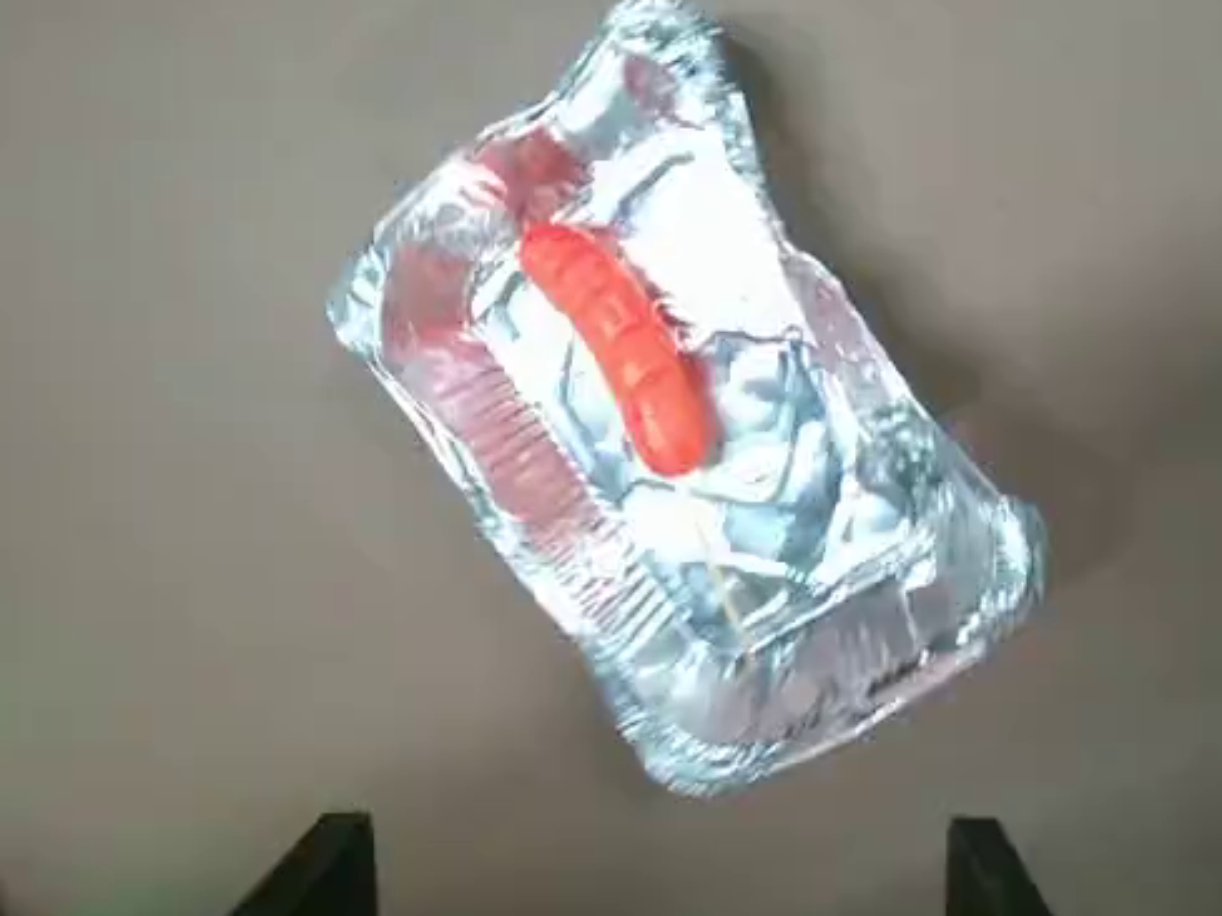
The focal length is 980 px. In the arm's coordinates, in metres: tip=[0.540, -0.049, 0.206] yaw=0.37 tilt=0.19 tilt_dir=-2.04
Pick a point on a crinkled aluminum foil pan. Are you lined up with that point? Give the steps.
Crinkled aluminum foil pan: at (791, 656)
Spot straight below the gripper: (786, 515)
Error right in the picture ≈ 0.004 m
Error up in the picture ≈ -0.049 m
Picture right, in the arm's axes = (cos(yaw), sin(yaw)) = (cos(0.37), sin(0.37)) = (0.932, 0.362)
Picture up, in the arm's axes = (-sin(yaw), cos(yaw)) = (-0.362, 0.932)
Move = error right * picture right + error up * picture up = 0.004 * (0.932, 0.362) + (-0.049) * (-0.362, 0.932) = (0.021, -0.044) m
Goal = tip + move = (0.540, -0.049) + (0.021, -0.044) = (0.561, -0.093) m
Distance to move = sqrt(0.021^2 + (-0.044)^2) = 0.049 m
Lined up (within 0.02 m)? 0.049 >= 0.02, so no
